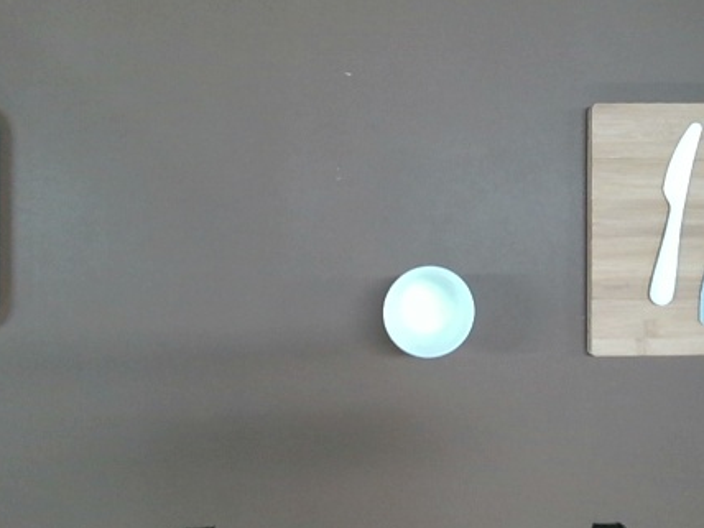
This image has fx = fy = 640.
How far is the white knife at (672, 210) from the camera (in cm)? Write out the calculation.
True size: about 16.6 cm
Endpoints: (657, 303), (687, 128)
Apparent size = sqrt((687 - 657)^2 + (303 - 128)^2) = 178 px
Distance = focal length * true size / apparent size = 640 * 16.6 / 178 = 59.7 cm
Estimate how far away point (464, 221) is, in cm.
61.1
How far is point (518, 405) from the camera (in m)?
0.623
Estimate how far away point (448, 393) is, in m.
0.621
